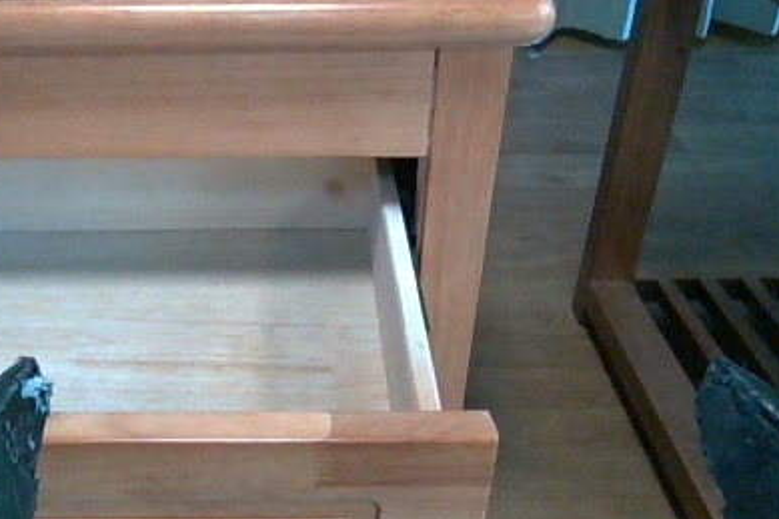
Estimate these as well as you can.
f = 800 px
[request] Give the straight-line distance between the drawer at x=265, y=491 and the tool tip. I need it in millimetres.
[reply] ~194 millimeters
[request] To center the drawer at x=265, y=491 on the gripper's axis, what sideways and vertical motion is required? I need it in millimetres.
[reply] left by 17 millimeters, down by 157 millimeters
